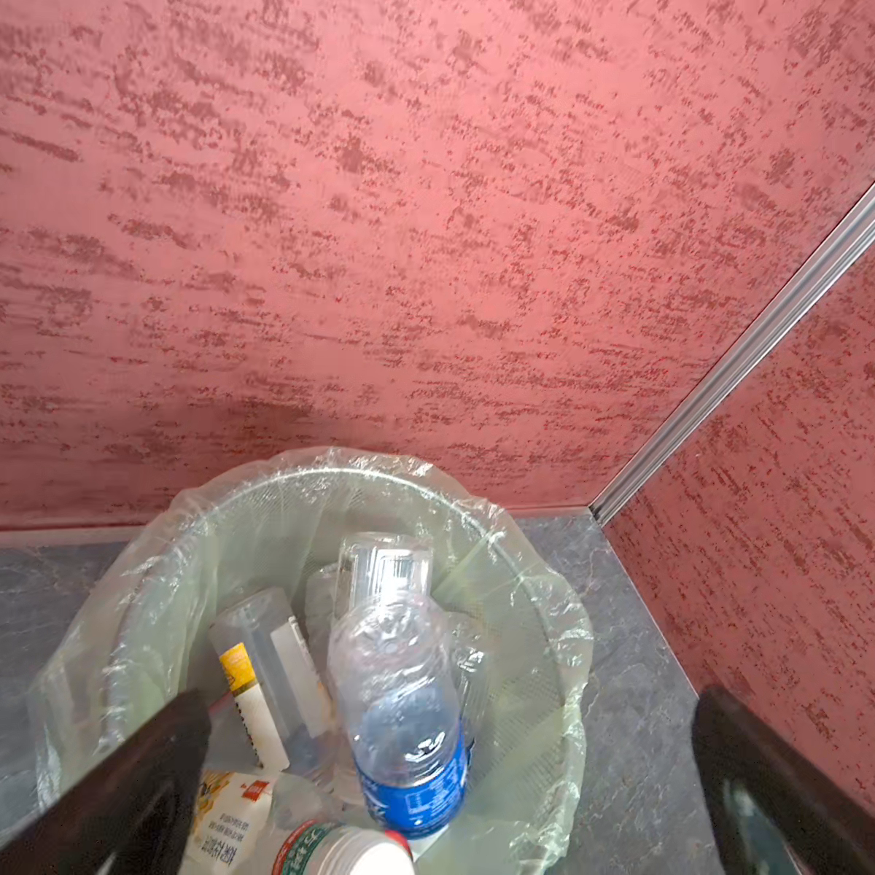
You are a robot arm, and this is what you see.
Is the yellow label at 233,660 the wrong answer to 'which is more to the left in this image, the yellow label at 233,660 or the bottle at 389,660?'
No.

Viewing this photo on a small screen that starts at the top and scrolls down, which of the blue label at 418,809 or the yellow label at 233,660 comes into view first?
The yellow label.

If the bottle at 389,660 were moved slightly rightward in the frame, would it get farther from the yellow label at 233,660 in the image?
Yes.

